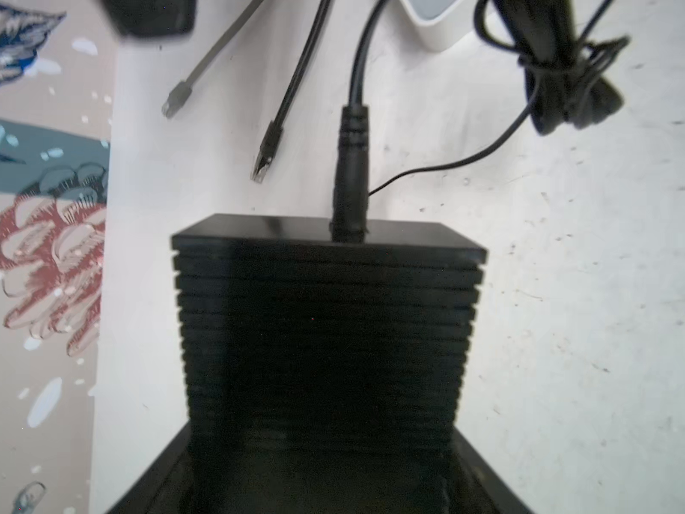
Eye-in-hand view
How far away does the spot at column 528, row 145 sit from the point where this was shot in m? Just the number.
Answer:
0.140
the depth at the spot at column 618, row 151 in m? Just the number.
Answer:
0.126
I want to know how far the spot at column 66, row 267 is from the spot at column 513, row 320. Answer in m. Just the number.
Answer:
0.538
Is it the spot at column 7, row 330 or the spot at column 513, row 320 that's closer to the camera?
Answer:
spot at column 513, row 320
